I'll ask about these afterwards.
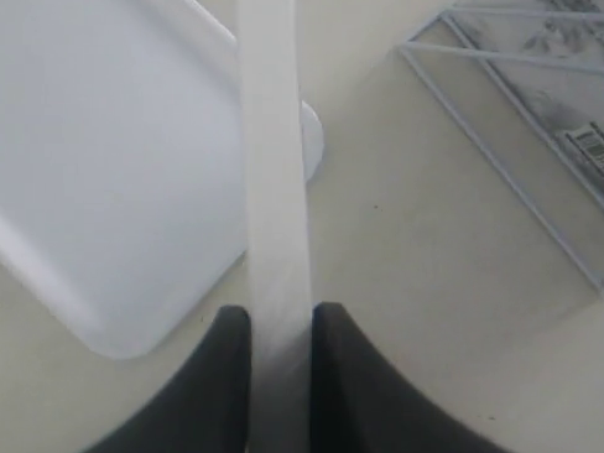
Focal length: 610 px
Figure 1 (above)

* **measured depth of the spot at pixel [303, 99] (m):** 0.384
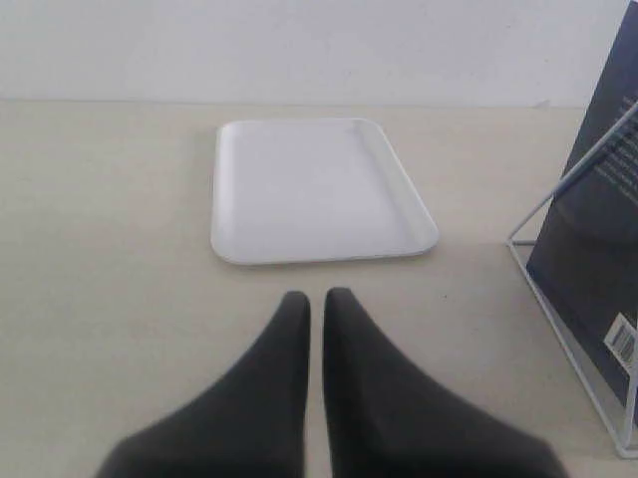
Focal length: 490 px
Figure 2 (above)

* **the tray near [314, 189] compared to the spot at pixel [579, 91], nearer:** tray near [314, 189]
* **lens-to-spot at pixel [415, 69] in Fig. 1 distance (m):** 0.383
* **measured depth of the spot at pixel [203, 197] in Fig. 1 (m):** 0.380
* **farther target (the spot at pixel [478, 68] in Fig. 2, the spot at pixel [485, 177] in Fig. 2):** spot at pixel [478, 68] in Fig. 2
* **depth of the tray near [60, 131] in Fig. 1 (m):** 0.383
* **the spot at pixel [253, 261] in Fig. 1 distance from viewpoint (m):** 0.110
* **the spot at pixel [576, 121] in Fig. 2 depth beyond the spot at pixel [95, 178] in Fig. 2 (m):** 0.158
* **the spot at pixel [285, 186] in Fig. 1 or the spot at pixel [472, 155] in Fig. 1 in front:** spot at pixel [285, 186] in Fig. 1
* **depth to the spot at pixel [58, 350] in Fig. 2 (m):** 0.327
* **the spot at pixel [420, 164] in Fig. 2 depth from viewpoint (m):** 0.551
